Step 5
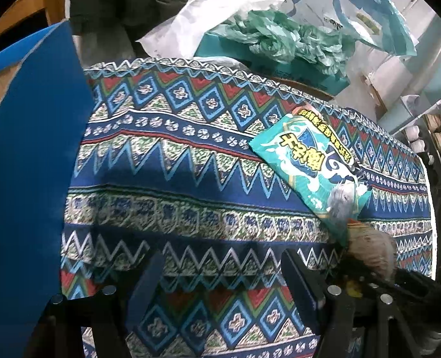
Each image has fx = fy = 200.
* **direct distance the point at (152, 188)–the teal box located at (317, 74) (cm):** 38.6
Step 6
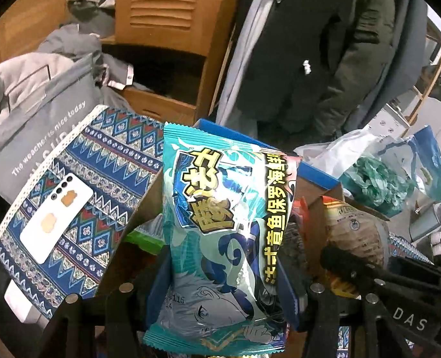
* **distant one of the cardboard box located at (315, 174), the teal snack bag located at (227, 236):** cardboard box
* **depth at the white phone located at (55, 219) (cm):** 23.4
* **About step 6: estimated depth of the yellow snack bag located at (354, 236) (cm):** 11.4
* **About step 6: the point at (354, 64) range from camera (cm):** 33.6
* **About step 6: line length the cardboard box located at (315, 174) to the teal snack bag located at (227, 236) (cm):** 21.0
